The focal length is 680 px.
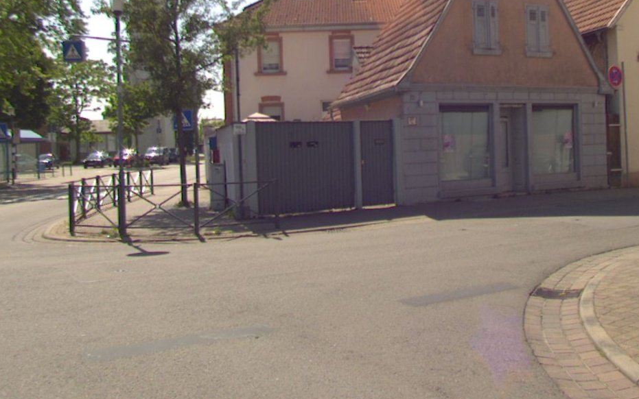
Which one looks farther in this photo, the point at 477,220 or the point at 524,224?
the point at 477,220

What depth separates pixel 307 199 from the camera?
15.1 metres

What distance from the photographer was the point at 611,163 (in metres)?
18.9

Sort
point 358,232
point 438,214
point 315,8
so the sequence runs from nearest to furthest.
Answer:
point 358,232 < point 438,214 < point 315,8

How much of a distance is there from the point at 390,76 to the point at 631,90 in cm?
749

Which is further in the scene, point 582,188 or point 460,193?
point 582,188

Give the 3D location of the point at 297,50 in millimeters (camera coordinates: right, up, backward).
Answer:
(-1038, 7110, -33190)

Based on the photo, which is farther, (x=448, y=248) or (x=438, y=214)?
(x=438, y=214)

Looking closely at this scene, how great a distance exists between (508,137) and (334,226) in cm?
683

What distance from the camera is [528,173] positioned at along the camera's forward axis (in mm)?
17675

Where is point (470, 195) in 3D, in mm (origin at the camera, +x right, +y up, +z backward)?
(3745, 81, -16767)

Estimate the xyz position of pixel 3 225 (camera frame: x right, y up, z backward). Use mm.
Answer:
(-7545, -577, -17063)

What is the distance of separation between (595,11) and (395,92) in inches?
344

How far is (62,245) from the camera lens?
1309 cm

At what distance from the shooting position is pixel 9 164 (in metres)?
40.1

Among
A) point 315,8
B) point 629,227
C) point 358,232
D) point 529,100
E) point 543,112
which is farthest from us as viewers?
point 315,8

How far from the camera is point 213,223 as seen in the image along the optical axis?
13954mm

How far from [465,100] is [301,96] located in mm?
17403

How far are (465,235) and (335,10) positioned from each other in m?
25.5

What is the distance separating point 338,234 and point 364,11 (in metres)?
24.0

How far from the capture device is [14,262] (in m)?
10.4

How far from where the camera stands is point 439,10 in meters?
16.3

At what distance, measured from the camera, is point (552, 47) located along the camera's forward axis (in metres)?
17.9
